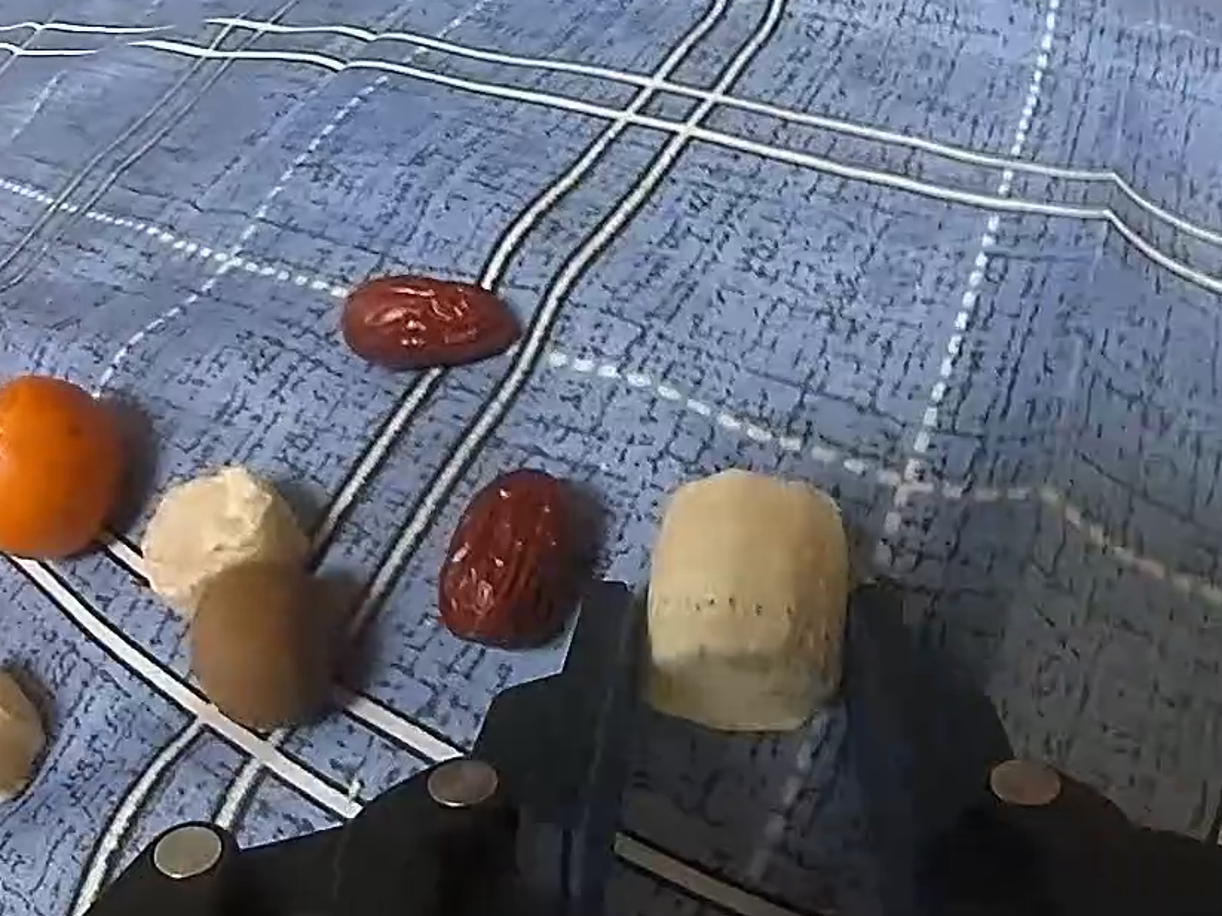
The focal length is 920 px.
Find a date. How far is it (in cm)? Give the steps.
Location: (510, 555)
Edges: (475, 641), (562, 478)
Apparent span = √((562 − 475)² + (641 − 478)²) = 185 px
Physical span ≈ 2.7 cm
Distance = focal length × physical span / apparent span = 920 × 2.7 / 185 = 13.4 cm
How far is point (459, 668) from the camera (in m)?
0.129
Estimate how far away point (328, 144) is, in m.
0.207
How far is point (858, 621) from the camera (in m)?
0.111
